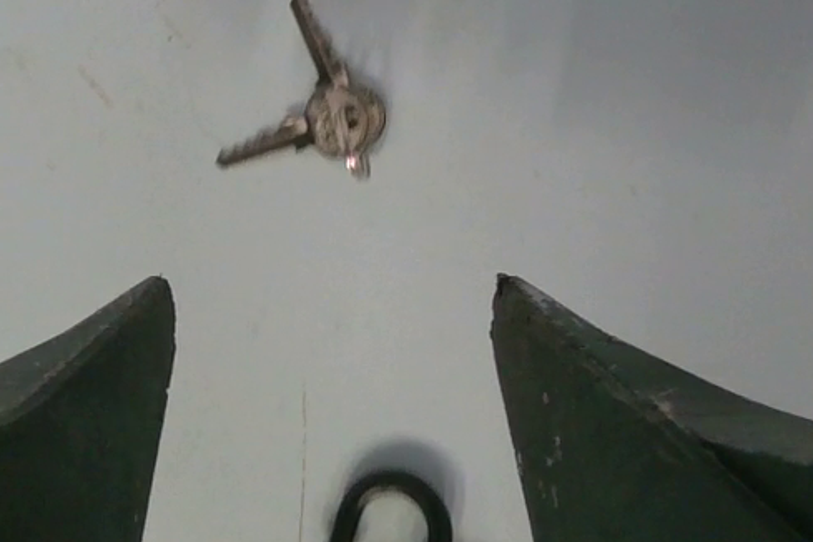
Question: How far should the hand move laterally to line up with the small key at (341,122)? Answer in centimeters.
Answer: Right by 0.2 centimeters.

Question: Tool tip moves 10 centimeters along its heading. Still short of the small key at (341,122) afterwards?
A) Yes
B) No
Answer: B

